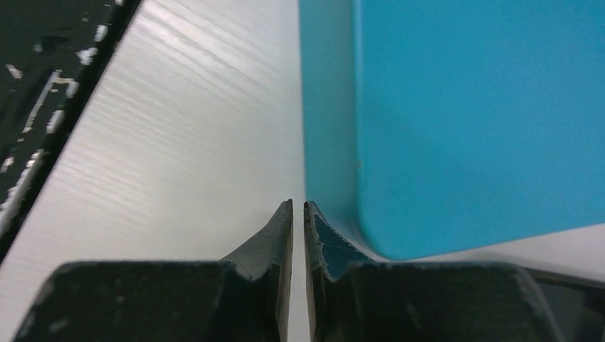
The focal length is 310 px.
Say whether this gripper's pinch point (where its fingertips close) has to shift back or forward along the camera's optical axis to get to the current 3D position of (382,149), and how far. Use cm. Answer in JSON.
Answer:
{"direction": "back", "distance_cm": 2.3}

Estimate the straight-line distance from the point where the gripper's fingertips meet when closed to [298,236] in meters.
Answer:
0.041

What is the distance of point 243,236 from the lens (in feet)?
0.569

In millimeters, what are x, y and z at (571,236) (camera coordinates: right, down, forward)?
(244, 59, 276)

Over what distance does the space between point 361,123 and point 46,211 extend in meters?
0.147

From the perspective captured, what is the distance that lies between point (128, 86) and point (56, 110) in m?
0.032

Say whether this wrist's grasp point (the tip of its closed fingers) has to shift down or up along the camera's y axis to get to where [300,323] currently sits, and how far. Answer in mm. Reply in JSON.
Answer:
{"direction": "down", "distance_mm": 76}

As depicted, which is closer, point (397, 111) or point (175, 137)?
point (397, 111)

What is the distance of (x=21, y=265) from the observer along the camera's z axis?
0.457ft

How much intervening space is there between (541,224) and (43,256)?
9.56 inches

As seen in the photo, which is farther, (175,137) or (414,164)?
(175,137)

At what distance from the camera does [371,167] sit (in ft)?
0.412

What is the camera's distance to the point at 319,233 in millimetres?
101

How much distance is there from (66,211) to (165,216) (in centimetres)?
4.3

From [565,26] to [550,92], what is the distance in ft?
0.112

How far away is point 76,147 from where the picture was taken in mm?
143

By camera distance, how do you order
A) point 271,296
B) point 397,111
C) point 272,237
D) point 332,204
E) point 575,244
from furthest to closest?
point 575,244, point 332,204, point 397,111, point 272,237, point 271,296

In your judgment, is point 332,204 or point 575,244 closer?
point 332,204

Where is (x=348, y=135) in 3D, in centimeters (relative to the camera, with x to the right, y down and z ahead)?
(2.0, -1.5, 13.0)

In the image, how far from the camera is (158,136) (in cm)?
15.5

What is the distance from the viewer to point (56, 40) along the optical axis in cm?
13.7

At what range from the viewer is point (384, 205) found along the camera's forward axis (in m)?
0.128

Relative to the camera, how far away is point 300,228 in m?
0.185

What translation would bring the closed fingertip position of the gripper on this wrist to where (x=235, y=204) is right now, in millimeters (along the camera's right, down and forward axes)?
(-35, 1, 21)

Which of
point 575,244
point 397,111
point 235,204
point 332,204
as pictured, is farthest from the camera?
point 575,244

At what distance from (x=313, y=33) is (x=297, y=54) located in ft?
0.068

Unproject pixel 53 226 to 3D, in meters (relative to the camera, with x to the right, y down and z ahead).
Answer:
(-0.115, 0.025, 0.142)
